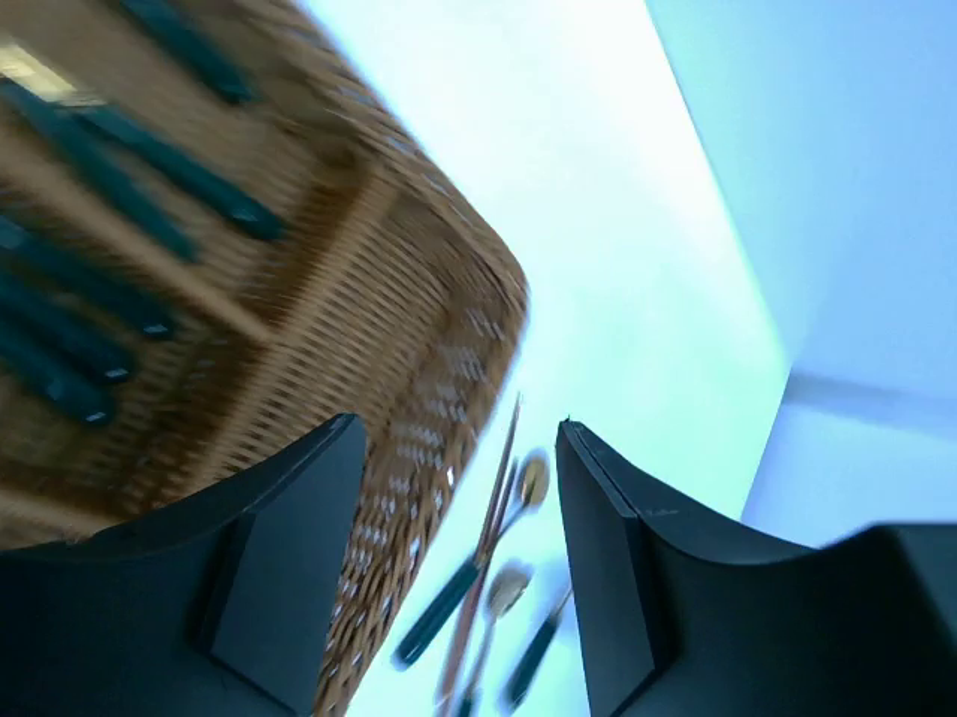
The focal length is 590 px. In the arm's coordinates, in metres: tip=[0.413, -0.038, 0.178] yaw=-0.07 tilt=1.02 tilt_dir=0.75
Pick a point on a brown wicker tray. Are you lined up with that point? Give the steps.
Brown wicker tray: pixel (383, 312)
Spot straight below the gripper: (243, 365)
Error right in the image: about 0.102 m
Error up in the image: about 0.008 m
Image right, in the arm's axes = (cos(yaw), sin(yaw)) = (cos(-0.07), sin(-0.07)) = (0.998, -0.070)
Image up, in the arm's axes = (-sin(yaw), cos(yaw)) = (0.070, 0.998)
Move = error right * image right + error up * image up = 0.102 * (0.998, -0.070) + 0.008 * (0.070, 0.998) = (0.102, 0.001) m
Goal = tip + move = (0.413, -0.038) + (0.102, 0.001) = (0.515, -0.037) m
Length of the move = sqrt(0.102^2 + 0.001^2) = 0.102 m
Lined up (within 0.02 m)? 0.102 >= 0.02, so no
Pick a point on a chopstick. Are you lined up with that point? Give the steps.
Chopstick: pixel (500, 496)
Spot straight below the gripper: (243, 365)
Error right in the image: about 0.209 m
Error up in the image: about -0.139 m
Image right, in the arm's axes = (cos(yaw), sin(yaw)) = (cos(-0.07), sin(-0.07)) = (0.998, -0.070)
Image up, in the arm's axes = (-sin(yaw), cos(yaw)) = (0.070, 0.998)
Move = error right * image right + error up * image up = 0.209 * (0.998, -0.070) + (-0.139) * (0.070, 0.998) = (0.199, -0.153) m
Goal = tip + move = (0.413, -0.038) + (0.199, -0.153) = (0.612, -0.191) m
Length of the move = sqrt(0.199^2 + (-0.153)^2) = 0.251 m
Lined up (within 0.02 m)? 0.251 >= 0.02, so no
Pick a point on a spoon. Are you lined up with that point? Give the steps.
Spoon: pixel (533, 478)
Spot straight below the gripper: (243, 365)
Error right in the image: about 0.246 m
Error up in the image: about -0.134 m
Image right, in the arm's axes = (cos(yaw), sin(yaw)) = (cos(-0.07), sin(-0.07)) = (0.998, -0.070)
Image up, in the arm's axes = (-sin(yaw), cos(yaw)) = (0.070, 0.998)
Move = error right * image right + error up * image up = 0.246 * (0.998, -0.070) + (-0.134) * (0.070, 0.998) = (0.236, -0.151) m
Goal = tip + move = (0.413, -0.038) + (0.236, -0.151) = (0.649, -0.189) m
Length of the move = sqrt(0.236^2 + (-0.151)^2) = 0.280 m
Lined up (within 0.02 m)? 0.280 >= 0.02, so no
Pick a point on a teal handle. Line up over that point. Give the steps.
Teal handle: pixel (456, 589)
Spot straight below the gripper: (243, 365)
Error right in the image: about 0.160 m
Error up in the image: about -0.190 m
Image right, in the arm's axes = (cos(yaw), sin(yaw)) = (cos(-0.07), sin(-0.07)) = (0.998, -0.070)
Image up, in the arm's axes = (-sin(yaw), cos(yaw)) = (0.070, 0.998)
Move = error right * image right + error up * image up = 0.160 * (0.998, -0.070) + (-0.190) * (0.070, 0.998) = (0.146, -0.201) m
Goal = tip + move = (0.413, -0.038) + (0.146, -0.201) = (0.559, -0.239) m
Length of the move = sqrt(0.146^2 + (-0.201)^2) = 0.248 m
Lined up before the move (within 0.02 m)? 0.248 >= 0.02, so no
